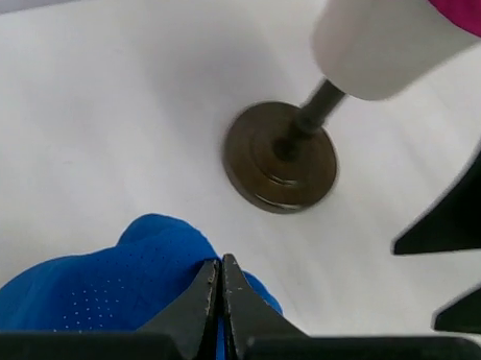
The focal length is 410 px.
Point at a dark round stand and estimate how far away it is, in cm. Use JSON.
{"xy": [279, 158], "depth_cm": 51.5}
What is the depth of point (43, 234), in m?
0.437
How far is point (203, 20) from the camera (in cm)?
59.8
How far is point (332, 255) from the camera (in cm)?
51.6
